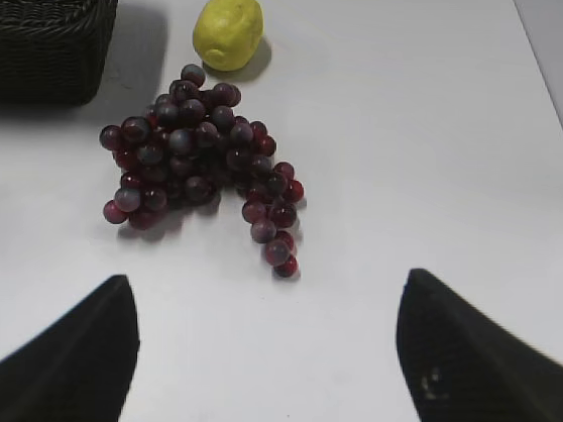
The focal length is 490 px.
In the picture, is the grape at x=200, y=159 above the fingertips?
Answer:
Yes
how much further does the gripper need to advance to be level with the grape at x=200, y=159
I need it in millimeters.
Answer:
About 290 millimeters
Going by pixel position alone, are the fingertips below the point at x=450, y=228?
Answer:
Yes
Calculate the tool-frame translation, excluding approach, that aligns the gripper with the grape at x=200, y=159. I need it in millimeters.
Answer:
Left 54 millimeters, down 56 millimeters
